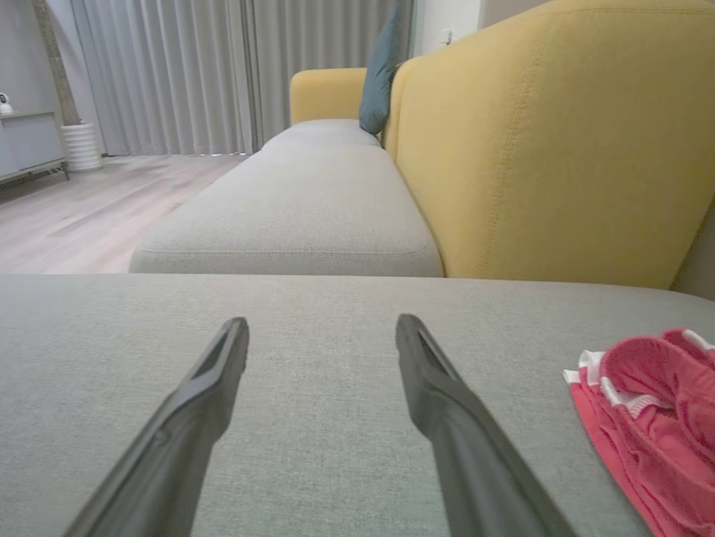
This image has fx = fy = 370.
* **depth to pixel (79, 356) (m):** 0.27
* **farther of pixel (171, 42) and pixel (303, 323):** pixel (171, 42)
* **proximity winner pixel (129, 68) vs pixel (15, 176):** pixel (15, 176)
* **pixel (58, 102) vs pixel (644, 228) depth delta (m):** 2.25
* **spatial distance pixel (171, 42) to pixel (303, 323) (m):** 3.97
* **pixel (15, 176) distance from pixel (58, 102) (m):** 0.98
